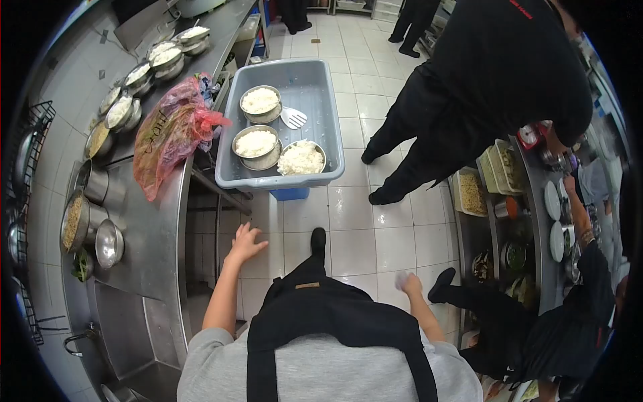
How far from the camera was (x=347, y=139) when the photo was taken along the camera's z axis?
148.5cm

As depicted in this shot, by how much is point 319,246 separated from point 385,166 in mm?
730

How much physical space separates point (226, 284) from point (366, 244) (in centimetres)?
103.1

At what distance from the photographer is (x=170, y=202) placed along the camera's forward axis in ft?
1.605

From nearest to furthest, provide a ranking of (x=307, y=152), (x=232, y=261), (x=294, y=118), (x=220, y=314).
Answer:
(x=220, y=314)
(x=232, y=261)
(x=307, y=152)
(x=294, y=118)

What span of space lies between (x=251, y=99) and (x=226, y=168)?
0.331m

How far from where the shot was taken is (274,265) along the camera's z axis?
123.3 centimetres

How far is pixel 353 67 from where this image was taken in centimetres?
168.3

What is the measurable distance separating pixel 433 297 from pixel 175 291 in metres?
1.462

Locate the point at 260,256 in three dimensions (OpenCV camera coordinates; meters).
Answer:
(-0.386, 0.296, 1.228)

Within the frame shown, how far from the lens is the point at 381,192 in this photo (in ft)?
3.913

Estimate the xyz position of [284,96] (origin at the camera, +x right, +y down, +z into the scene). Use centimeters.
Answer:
(-17.8, -54.2, 87.5)

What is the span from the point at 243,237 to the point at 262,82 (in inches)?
29.46

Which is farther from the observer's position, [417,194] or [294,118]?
[417,194]

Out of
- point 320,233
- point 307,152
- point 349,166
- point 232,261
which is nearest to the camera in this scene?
point 232,261

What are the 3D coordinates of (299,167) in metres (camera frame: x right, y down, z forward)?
(-0.077, -0.143, 0.698)

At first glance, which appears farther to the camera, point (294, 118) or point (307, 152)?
point (294, 118)

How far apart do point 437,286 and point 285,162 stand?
128.9cm

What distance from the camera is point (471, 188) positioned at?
1141 millimetres

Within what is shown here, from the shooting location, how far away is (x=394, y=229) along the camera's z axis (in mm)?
1317

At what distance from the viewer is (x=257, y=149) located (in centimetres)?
67.5

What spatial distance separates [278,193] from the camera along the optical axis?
1178mm

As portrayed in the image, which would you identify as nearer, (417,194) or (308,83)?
(308,83)
